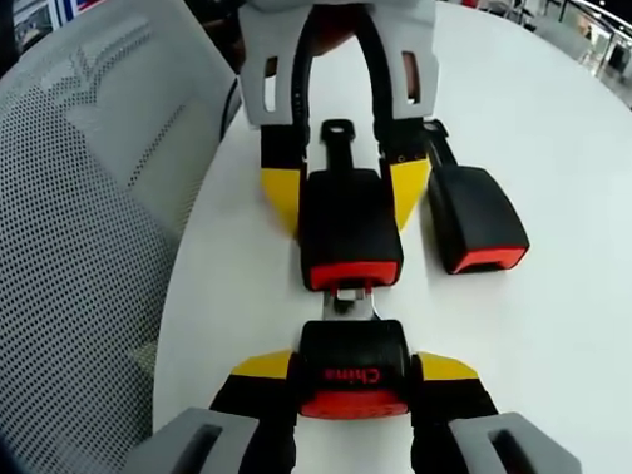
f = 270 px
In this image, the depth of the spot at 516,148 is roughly 0.207 m.
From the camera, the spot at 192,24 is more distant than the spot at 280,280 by 0.047 m.
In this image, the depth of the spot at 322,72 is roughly 0.302 m.
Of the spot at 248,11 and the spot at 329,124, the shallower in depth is the spot at 248,11.
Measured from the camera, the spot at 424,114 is 0.122 m away.
